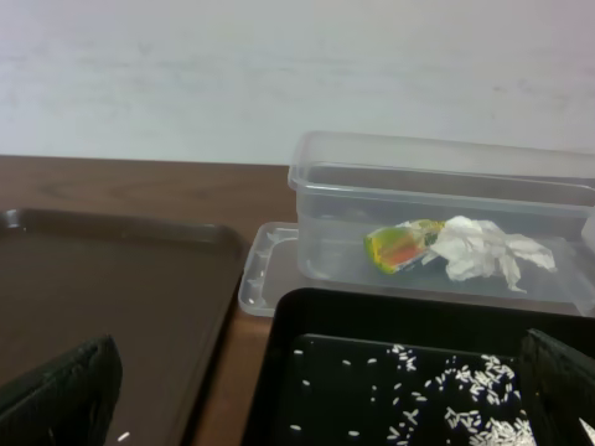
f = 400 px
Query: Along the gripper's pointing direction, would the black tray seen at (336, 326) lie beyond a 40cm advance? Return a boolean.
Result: false
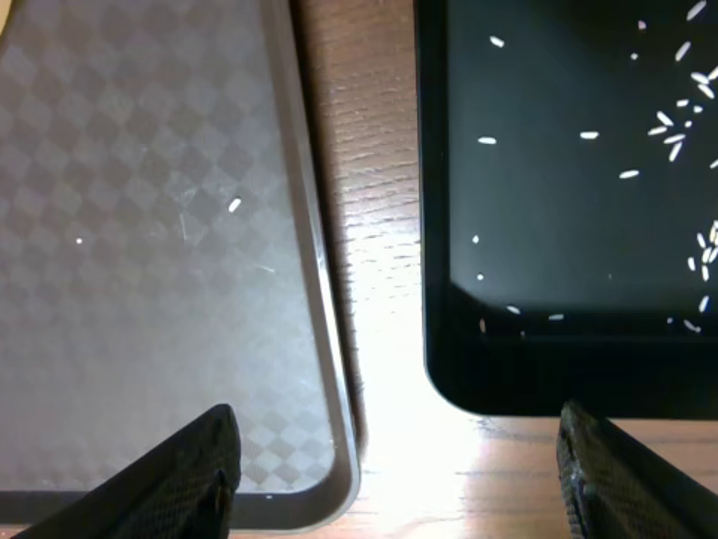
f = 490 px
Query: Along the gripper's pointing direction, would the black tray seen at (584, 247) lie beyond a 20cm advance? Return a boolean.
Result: false
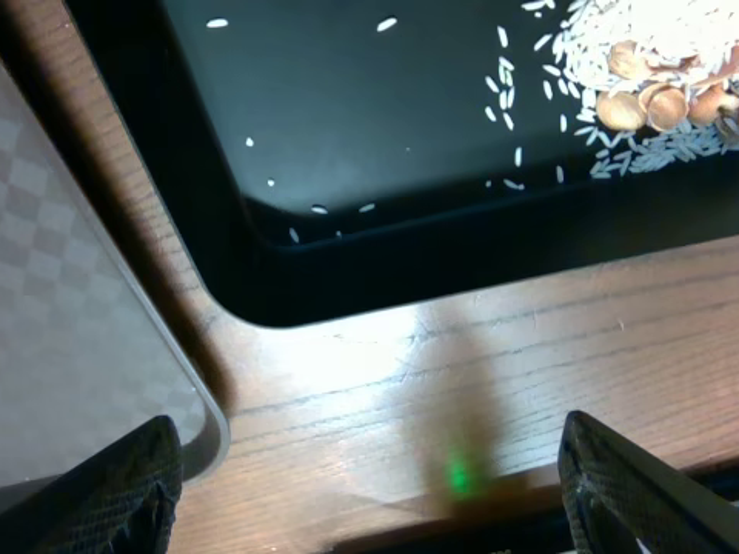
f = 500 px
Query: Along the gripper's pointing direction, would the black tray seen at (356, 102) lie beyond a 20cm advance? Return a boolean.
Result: false
